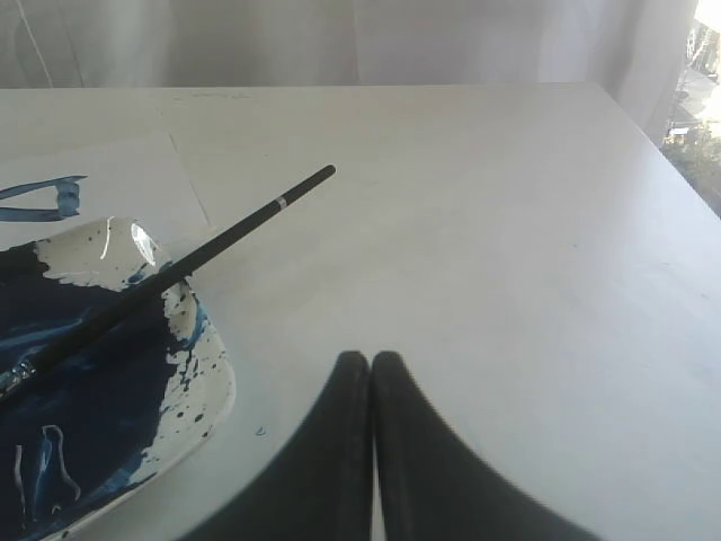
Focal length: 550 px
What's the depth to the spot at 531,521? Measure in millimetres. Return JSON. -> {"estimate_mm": 61}
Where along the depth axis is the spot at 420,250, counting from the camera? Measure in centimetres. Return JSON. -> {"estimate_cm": 42.1}
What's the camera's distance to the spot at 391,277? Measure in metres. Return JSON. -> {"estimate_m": 0.396}
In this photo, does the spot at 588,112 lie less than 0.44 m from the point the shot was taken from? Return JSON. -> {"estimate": false}
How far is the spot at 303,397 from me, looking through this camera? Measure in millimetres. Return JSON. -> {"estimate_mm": 312}
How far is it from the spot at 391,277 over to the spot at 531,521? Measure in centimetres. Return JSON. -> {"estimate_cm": 33.6}
